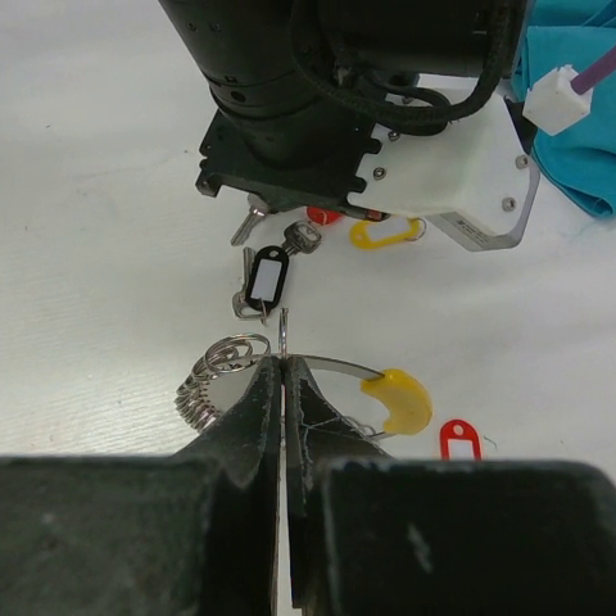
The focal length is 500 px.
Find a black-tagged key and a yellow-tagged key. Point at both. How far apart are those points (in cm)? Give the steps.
Black-tagged key: pixel (263, 291), depth: about 31.2 cm
Yellow-tagged key: pixel (370, 236), depth: about 33.7 cm
Gap in the image plane: about 8.0 cm
Depth gap = 33.7 - 31.2 = 2.5 cm
Straight-line distance = sqrt(gap in the image plane^2 + depth gap^2) = sqrt(8.0^2 + 2.5^2) = 8.4 cm
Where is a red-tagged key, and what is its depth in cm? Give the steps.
Position in the image: (458, 435)
Edge pixels: (440, 440), (479, 440)
Size in the image = 479 - 440 = 39 px
Actual size: about 2.2 cm
Depth = focal length * actual size / size in the image = 500 * 2.2 / 39 = 28.2 cm
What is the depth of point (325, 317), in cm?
31.1
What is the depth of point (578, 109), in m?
0.188
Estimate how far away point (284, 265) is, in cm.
32.2
